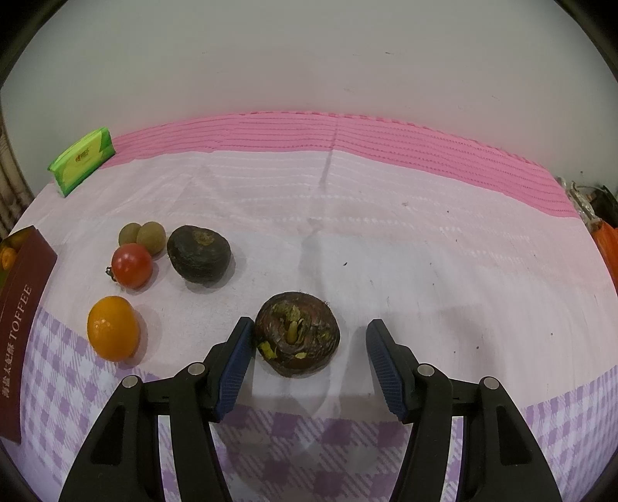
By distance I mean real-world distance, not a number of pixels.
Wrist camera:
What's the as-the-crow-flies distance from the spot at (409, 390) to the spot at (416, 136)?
337 millimetres

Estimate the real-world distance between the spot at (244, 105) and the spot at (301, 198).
279 millimetres

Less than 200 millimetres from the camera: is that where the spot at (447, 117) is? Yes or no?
no

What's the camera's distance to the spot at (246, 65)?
276 millimetres

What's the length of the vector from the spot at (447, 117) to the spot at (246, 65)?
342 millimetres

